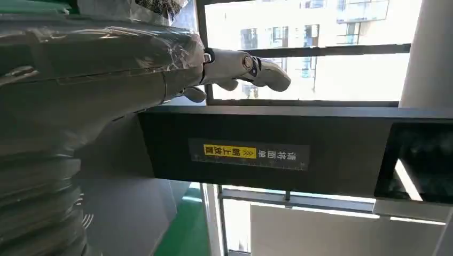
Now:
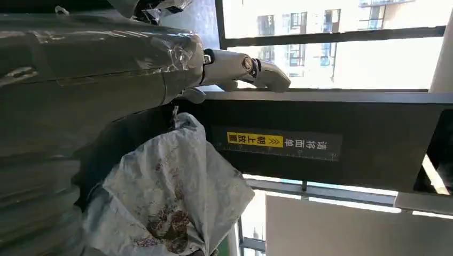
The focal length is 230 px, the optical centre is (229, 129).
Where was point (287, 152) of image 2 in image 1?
[260, 162]
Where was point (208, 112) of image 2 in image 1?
[185, 125]
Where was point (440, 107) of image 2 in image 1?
[390, 120]
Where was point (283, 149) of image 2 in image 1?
[256, 160]
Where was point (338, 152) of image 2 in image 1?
[307, 162]
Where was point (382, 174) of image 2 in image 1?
[347, 182]
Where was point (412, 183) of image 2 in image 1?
[372, 189]
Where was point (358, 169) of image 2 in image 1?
[325, 178]
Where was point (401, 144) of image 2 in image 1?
[361, 154]
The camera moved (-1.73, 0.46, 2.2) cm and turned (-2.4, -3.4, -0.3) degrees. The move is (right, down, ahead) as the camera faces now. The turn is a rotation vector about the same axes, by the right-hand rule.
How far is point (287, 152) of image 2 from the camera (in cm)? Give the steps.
In image 1: (260, 162)
Lens distortion: small
With the camera's turn undone = (260, 162) rotated by (2.4, 3.4, 0.3) degrees = (274, 153)
Parallax in x = 274 - 287 = -13 px
Pixels from centre = 274 - 229 = 45 px
Depth = (focal length * move right - pixels from centre * move ahead) / parallax = (230 * (-1.73) - 45 * 2.2) / (-13) = (-397.9 - 99) / (-13) = -496.9 / (-13) = 38.2 cm
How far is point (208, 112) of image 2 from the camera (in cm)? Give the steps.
In image 1: (185, 125)
Lens distortion: small
With the camera's turn undone = (185, 125) rotated by (2.4, 3.4, 0.3) degrees = (199, 115)
Parallax in x = 199 - 208 = -9 px, too small to triangulate
Depth by eye: about 38.7 cm
